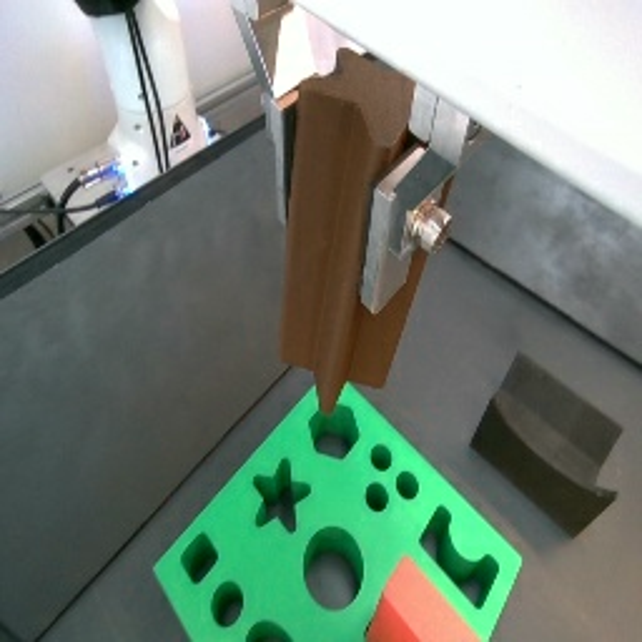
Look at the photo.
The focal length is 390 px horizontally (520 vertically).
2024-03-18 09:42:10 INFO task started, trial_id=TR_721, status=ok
Input: Range to the spot at pixel column 525, row 618?
Output: 362 mm
Input: the depth at the star-shaped cut-out @ column 277, row 492?
Output: 404 mm
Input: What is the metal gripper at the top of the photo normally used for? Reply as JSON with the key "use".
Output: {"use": "grasping and holding objects"}
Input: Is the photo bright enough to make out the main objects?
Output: Yes, the scene is lit well enough to see the main objects clearly.
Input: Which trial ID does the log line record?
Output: The log line records the trial ID TR_721.
Input: Depth reading at the board @ column 339, row 540?
Output: 369 mm
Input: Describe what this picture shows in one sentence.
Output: A metal gripper holds a brown grooved piece above a green board with variously shaped holes, with a dark curved block lying to the right on a grey surface.
